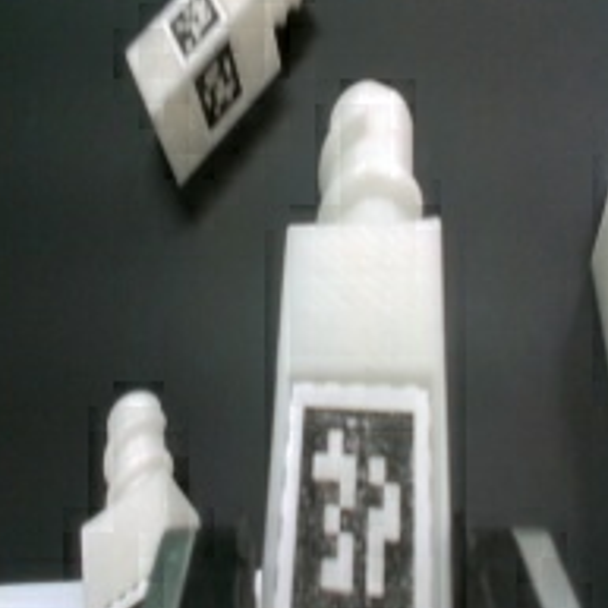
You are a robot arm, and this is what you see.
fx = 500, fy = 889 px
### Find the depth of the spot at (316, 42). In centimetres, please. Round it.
25 cm.

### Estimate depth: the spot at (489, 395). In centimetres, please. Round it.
18 cm.

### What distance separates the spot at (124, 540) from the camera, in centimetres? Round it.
16 cm.

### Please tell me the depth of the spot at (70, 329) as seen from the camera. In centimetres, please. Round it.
24 cm.

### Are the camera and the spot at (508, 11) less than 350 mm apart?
Yep.

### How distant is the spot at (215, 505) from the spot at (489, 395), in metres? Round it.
0.10 m.

